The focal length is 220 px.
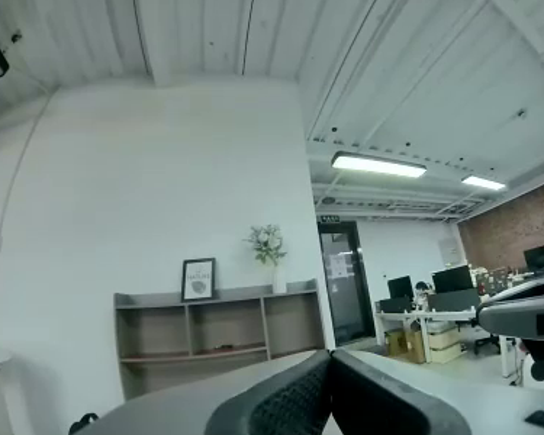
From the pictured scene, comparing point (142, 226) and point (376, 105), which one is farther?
point (376, 105)

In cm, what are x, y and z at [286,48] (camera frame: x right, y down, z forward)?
(3.0, -78.3, 91.2)

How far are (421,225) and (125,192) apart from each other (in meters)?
3.564

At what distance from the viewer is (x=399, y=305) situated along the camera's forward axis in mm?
1952

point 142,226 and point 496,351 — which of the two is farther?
point 496,351

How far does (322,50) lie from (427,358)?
252.2 centimetres

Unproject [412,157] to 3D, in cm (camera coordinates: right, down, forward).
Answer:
(120.0, -57.2, 165.6)

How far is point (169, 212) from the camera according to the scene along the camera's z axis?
0.766m

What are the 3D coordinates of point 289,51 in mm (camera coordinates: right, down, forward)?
(45, -778, 925)

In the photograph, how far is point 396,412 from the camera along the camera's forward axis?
47 mm

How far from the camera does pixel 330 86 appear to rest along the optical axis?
1105mm

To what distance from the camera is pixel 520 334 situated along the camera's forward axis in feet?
0.295

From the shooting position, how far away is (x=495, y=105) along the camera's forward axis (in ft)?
3.128

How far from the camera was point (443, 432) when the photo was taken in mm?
29

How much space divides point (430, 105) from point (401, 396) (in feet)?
5.379

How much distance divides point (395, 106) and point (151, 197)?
4.573 ft

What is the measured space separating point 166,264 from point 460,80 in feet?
5.638

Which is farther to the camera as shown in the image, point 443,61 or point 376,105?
point 376,105

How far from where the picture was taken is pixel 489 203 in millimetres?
2277

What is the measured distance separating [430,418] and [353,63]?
129.6 centimetres

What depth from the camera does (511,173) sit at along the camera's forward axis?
1.652 meters
